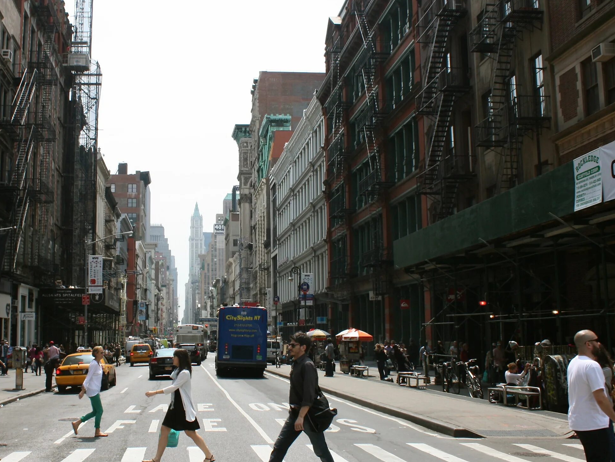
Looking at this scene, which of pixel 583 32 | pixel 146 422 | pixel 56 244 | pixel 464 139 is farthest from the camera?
pixel 56 244

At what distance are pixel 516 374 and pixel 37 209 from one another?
37158 millimetres

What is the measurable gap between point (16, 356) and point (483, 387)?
23.5 meters

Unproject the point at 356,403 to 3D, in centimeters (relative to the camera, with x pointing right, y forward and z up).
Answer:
(151, 2354, -539)

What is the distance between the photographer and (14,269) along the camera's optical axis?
4237 cm

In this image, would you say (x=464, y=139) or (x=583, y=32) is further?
(x=464, y=139)

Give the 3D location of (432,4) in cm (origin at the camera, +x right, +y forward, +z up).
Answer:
(625, 3786, 1134)

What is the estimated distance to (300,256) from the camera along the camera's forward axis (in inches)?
3031

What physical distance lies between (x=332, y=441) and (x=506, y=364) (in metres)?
13.5

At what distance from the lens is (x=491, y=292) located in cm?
2909

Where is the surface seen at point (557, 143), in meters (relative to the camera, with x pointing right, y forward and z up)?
(8.39, 25.82, 2.93)

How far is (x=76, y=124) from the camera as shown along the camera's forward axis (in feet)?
210

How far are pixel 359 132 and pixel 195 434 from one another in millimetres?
43458

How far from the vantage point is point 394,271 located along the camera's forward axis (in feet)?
147

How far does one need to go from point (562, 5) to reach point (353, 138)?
101ft

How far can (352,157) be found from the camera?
55612 mm

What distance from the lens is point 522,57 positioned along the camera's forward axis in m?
28.9

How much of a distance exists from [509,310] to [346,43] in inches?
1166

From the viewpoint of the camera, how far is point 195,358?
2202 inches

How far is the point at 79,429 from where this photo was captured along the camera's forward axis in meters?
15.4

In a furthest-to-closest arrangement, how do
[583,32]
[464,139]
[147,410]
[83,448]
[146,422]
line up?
[464,139]
[583,32]
[147,410]
[146,422]
[83,448]

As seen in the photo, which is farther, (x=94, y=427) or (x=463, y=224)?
(x=463, y=224)

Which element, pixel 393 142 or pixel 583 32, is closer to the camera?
pixel 583 32
